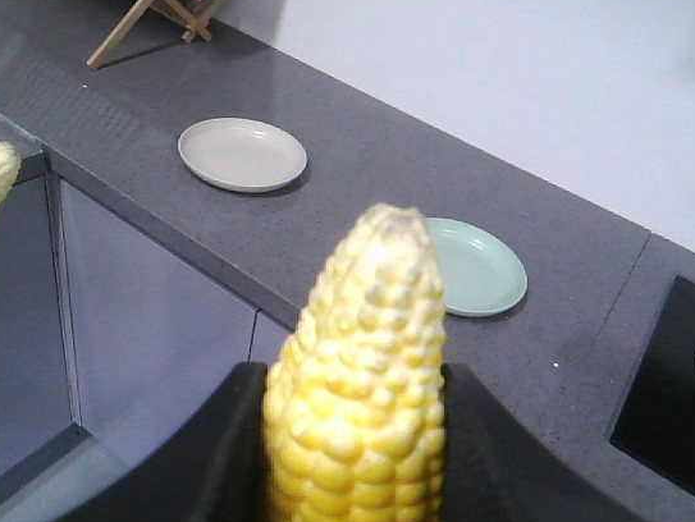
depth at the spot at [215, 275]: 33.7 inches
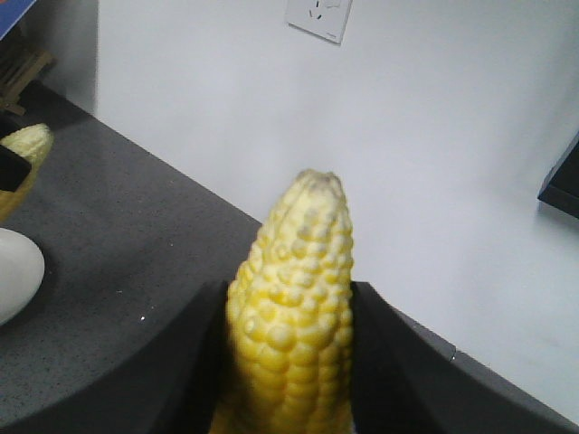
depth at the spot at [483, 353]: 26.5 inches
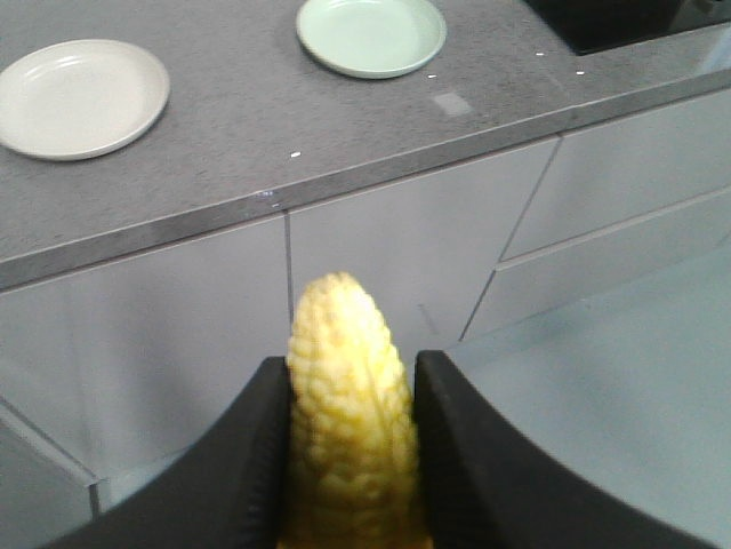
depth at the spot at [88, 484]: 43.7 inches
